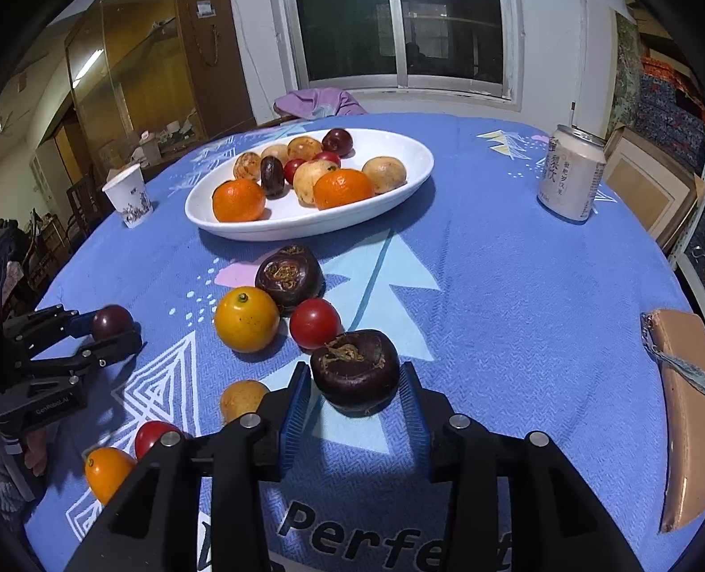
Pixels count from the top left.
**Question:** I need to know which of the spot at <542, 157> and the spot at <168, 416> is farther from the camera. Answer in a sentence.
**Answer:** As for the spot at <542, 157> and the spot at <168, 416>, the farther away is the spot at <542, 157>.

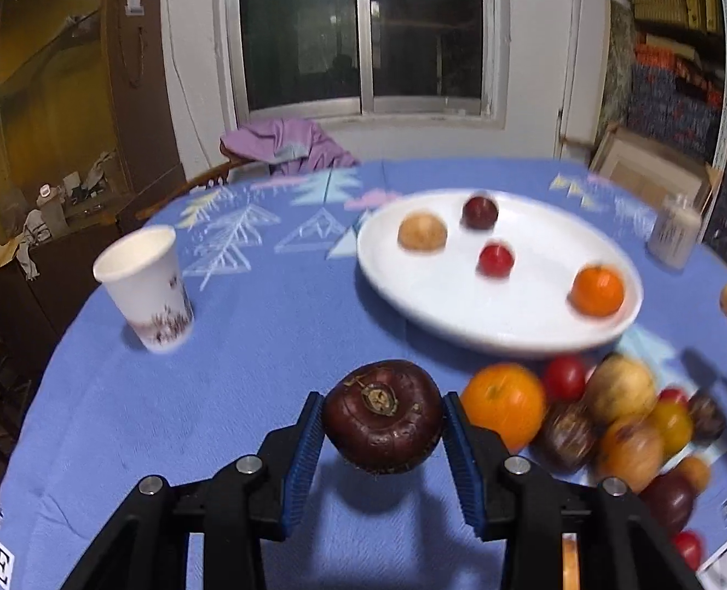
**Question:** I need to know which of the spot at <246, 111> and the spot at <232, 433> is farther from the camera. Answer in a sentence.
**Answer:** As for the spot at <246, 111> and the spot at <232, 433>, the farther away is the spot at <246, 111>.

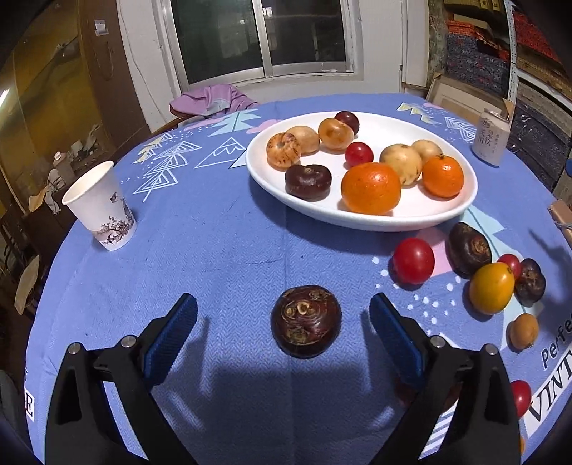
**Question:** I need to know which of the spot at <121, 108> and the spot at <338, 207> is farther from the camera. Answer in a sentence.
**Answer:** As for the spot at <121, 108> and the spot at <338, 207>, the farther away is the spot at <121, 108>.

